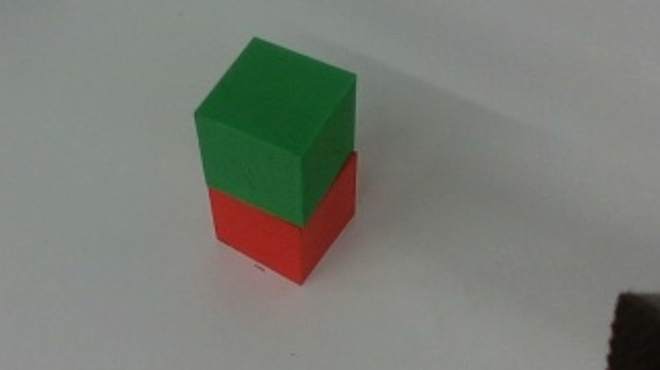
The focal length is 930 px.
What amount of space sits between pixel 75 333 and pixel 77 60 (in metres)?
0.179

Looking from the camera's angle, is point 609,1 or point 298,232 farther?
point 609,1

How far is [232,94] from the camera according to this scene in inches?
15.13

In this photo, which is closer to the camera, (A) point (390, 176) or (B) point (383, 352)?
(B) point (383, 352)

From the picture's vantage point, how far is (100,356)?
1.425ft

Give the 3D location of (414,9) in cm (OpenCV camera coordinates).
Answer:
(5.1, -10.6, 56.7)

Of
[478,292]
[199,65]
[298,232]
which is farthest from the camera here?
[199,65]

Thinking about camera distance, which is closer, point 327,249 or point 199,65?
point 327,249

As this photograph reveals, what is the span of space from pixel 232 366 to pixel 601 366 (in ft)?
0.539

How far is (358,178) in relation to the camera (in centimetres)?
49.4

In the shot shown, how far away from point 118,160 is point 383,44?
16.9 cm

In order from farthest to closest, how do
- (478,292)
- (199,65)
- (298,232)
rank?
(199,65) > (478,292) > (298,232)

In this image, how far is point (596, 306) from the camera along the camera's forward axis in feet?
1.485

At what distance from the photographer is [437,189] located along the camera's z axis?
489 millimetres

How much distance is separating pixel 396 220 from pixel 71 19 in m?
0.241

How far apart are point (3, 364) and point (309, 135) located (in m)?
0.188

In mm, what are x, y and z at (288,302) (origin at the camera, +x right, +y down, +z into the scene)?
(-20, 56, 451)

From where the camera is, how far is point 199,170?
0.496m

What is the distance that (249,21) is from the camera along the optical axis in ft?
1.838

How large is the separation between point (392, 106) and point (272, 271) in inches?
4.85

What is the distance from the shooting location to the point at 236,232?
1.470ft

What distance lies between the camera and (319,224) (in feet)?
1.424

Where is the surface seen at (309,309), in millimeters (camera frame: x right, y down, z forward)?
(-10, 59, 449)
